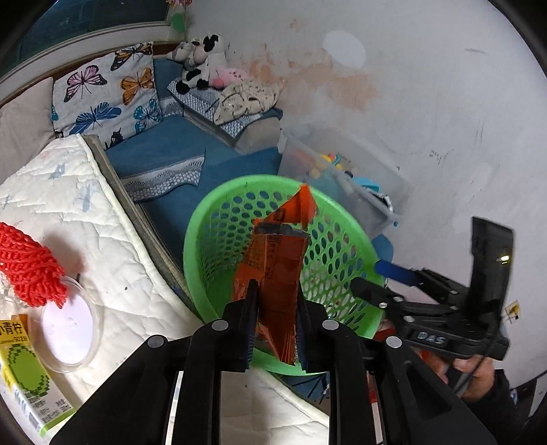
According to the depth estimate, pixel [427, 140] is five hundred thirty-eight millimetres from the camera.
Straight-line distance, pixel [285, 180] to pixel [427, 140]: six hundred twenty-two millimetres.
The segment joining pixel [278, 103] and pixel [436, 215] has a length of eight hundred forty-five millimetres.
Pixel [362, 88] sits five hundred ninety-six millimetres from the camera.
